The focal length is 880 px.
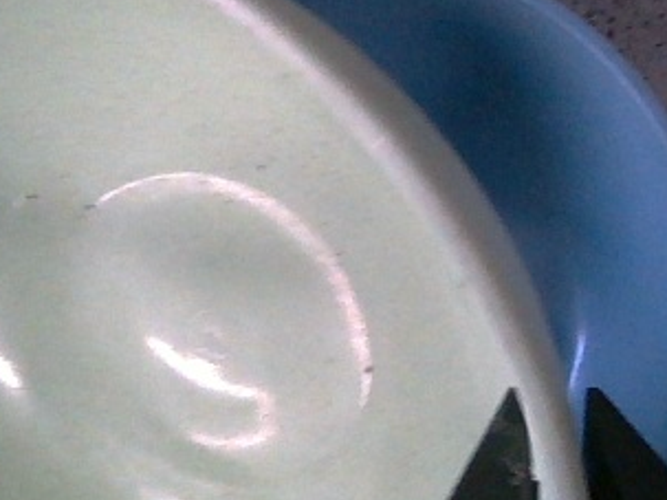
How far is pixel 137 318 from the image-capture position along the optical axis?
0.484 feet

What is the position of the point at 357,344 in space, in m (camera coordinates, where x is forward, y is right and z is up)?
(0.135, 0.004, -0.014)

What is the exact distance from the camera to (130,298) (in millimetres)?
147

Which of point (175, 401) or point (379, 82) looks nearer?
point (379, 82)

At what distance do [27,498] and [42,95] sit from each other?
2.64 inches

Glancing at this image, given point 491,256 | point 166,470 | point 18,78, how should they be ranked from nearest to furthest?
point 491,256 < point 18,78 < point 166,470

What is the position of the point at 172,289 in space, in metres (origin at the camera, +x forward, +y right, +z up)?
(0.144, -0.025, -0.006)

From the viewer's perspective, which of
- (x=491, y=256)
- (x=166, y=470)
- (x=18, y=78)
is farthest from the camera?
(x=166, y=470)

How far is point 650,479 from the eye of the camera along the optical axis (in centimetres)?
7.9

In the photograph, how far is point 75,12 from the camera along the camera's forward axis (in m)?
0.117

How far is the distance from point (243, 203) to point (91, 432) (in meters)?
0.048

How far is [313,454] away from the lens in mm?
141

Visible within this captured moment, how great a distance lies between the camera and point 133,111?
0.427 ft

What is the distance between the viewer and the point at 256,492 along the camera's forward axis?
0.145 metres

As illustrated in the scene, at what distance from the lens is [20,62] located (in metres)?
0.127

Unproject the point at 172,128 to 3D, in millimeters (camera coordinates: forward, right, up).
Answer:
(131, -23, 18)

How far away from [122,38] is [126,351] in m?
0.054

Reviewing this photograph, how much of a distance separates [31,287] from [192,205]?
0.032 m

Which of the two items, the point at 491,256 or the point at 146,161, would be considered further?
the point at 146,161

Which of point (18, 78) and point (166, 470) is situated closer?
point (18, 78)

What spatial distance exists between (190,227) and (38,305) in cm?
3.1

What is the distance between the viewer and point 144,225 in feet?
0.469
